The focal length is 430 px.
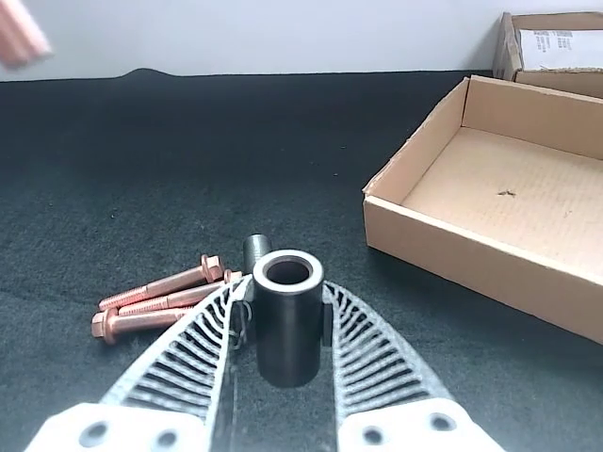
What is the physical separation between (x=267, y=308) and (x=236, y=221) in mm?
194

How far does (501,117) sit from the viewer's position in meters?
0.317

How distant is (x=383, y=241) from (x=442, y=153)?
0.106m

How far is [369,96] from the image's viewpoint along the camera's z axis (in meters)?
0.403

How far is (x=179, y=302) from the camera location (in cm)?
25.1

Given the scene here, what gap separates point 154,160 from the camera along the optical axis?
1.226ft

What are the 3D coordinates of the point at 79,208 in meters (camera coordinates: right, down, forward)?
(-0.172, -0.009, 0.339)

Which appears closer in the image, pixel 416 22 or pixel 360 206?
pixel 360 206

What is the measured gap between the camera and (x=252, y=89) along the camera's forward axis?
17.51 inches

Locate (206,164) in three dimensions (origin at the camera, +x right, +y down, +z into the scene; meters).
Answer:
(-0.077, -0.046, 0.360)

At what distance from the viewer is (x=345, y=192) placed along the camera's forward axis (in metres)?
0.313

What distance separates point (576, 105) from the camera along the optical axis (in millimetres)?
283

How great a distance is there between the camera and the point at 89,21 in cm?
46.2

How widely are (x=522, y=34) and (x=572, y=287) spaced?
0.262 m

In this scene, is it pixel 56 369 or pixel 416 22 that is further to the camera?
pixel 416 22

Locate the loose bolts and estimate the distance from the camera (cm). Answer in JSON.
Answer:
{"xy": [154, 300], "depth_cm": 25.4}

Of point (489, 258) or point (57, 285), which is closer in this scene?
point (489, 258)

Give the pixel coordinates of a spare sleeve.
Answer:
[255, 250]

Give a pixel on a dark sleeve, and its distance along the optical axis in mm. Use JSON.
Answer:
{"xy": [287, 330], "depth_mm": 118}

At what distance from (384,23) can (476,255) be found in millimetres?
274
